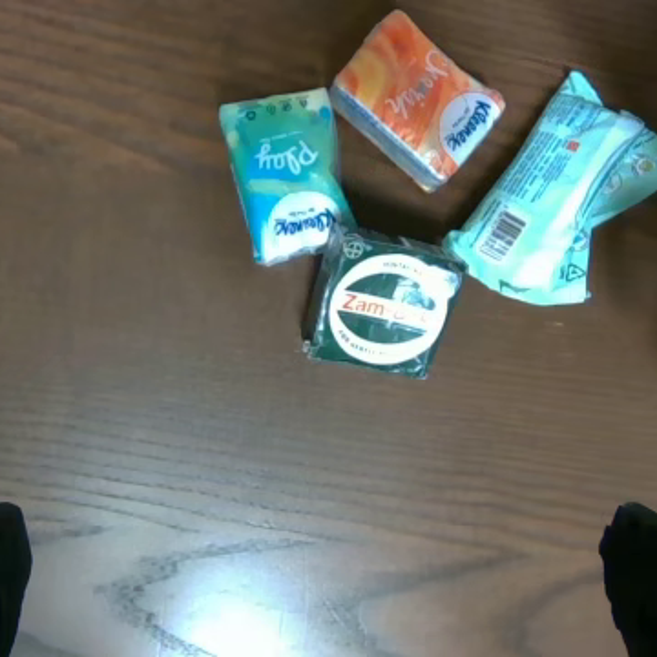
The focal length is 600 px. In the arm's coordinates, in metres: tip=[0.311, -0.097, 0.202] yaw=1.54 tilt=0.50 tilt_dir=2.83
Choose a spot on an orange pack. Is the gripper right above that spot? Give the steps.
Orange pack: at (407, 97)
Spot straight below the gripper: (248, 403)
Gap right in the picture ~ 0.073 m
Gap up in the picture ~ 0.149 m
Picture right, in the arm's axes = (cos(yaw), sin(yaw)) = (cos(1.54), sin(1.54)) = (0.031, 1.000)
Picture up, in the arm's axes = (-sin(yaw), cos(yaw)) = (-1.000, 0.031)
Move = gap right * picture right + gap up * picture up = 0.073 * (0.031, 1.000) + 0.149 * (-1.000, 0.031) = (-0.147, 0.078) m
Target = tip + move = (0.311, -0.097) + (-0.147, 0.078) = (0.164, -0.019) m
Length of the move = sqrt((-0.147)**2 + 0.078**2) = 0.166 m
Lined up (within 0.02 m)? 0.166 >= 0.02, so no
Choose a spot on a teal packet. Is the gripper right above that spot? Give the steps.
Teal packet: at (281, 126)
Spot straight below the gripper: (248, 403)
Gap right in the picture ~ 0.013 m
Gap up in the picture ~ 0.130 m
Picture right, in the arm's axes = (cos(yaw), sin(yaw)) = (cos(1.54), sin(1.54)) = (0.031, 1.000)
Picture up, in the arm's axes = (-sin(yaw), cos(yaw)) = (-1.000, 0.031)
Move = gap right * picture right + gap up * picture up = 0.013 * (0.031, 1.000) + 0.130 * (-1.000, 0.031) = (-0.130, 0.017) m
Target = tip + move = (0.311, -0.097) + (-0.130, 0.017) = (0.181, -0.080) m
Length of the move = sqrt((-0.130)**2 + 0.017**2) = 0.131 m
Lined up (within 0.02 m)? 0.131 >= 0.02, so no
